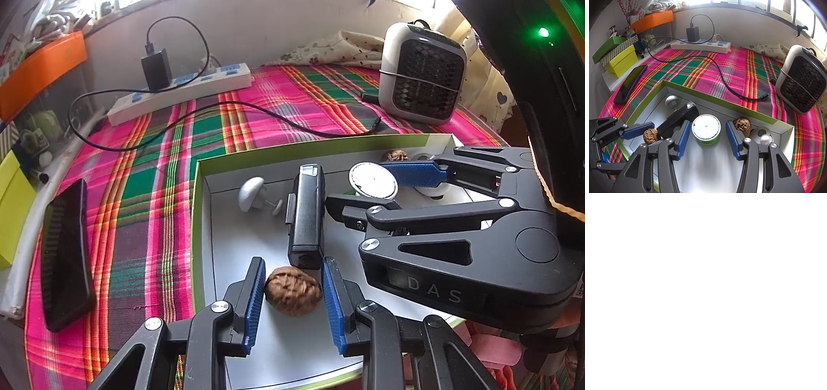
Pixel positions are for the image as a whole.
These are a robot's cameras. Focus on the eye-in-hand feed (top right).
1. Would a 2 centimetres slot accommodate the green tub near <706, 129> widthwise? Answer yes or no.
no
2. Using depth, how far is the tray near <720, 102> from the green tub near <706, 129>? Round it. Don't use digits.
four centimetres
